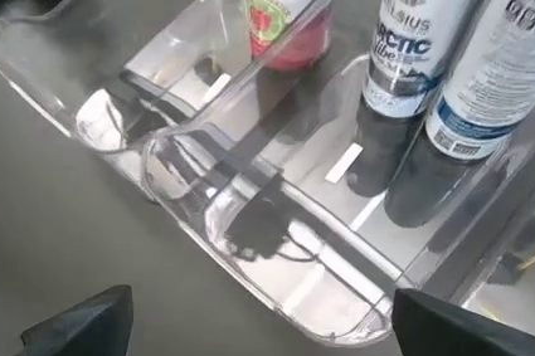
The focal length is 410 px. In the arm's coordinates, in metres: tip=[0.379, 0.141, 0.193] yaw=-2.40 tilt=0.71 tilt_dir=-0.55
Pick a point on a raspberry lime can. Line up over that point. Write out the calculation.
Raspberry lime can: at (264, 35)
Spot straight below the gripper: (303, 338)
Error right in the picture ≈ -0.016 m
Error up in the picture ≈ 0.230 m
Picture right, in the arm's axes = (cos(yaw), sin(yaw)) = (cos(-2.40), sin(-2.40)) = (-0.737, -0.675)
Picture up, in the arm's axes = (-sin(yaw), cos(yaw)) = (0.675, -0.737)
Move = error right × picture right + error up × picture up = -0.016 × (-0.737, -0.675) + 0.230 × (0.675, -0.737) = (0.167, -0.159) m
Target = tip + move = (0.379, 0.141) + (0.167, -0.159) = (0.546, -0.018) m
Length of the move = √(0.167² + (-0.159)²) = 0.231 m
Lined up already (within 0.02 m)? 0.231 ≥ 0.02, so no
